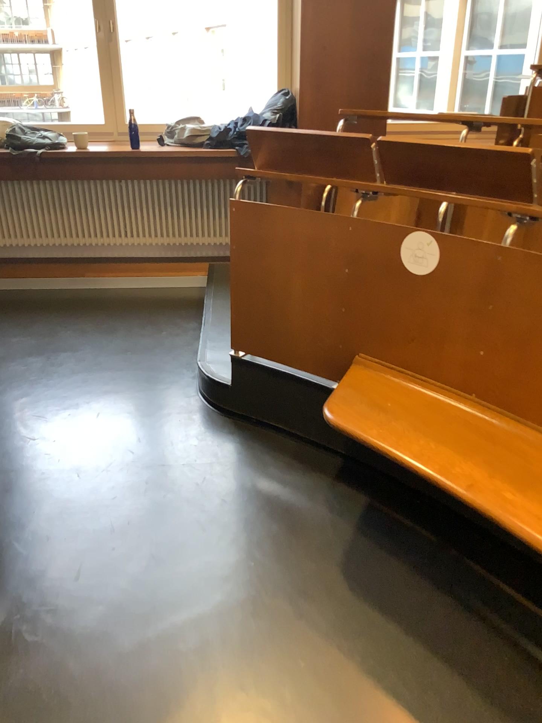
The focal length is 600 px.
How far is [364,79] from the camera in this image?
3900mm

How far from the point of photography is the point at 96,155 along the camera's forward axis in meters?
4.09

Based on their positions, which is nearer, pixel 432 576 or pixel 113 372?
pixel 432 576

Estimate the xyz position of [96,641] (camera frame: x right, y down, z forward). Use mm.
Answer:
(-491, 811, 1688)

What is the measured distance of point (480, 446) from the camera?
1.73 metres

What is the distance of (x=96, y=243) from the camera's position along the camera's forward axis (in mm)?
4602

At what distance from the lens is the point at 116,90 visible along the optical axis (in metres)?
4.45

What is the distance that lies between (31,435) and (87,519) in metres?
0.69

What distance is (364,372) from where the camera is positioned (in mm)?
2113

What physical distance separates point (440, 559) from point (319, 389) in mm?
785

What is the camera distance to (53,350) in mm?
3463

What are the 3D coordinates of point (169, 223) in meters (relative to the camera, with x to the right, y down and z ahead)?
(-0.77, -1.00, 4.60)

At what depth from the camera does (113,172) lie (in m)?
4.14

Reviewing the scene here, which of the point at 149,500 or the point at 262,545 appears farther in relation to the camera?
the point at 149,500

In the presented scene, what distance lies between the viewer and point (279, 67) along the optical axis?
452 centimetres

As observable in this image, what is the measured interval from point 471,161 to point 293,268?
75 cm

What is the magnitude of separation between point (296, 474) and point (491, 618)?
889mm

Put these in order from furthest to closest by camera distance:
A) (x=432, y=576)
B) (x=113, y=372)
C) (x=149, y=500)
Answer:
(x=113, y=372)
(x=149, y=500)
(x=432, y=576)

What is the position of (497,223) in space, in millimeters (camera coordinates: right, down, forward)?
(689, -396, 1815)

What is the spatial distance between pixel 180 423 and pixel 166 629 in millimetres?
1128

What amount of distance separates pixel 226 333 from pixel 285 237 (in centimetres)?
103

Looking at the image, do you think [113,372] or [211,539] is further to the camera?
[113,372]

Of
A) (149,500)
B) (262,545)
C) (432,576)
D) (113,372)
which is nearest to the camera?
(432,576)
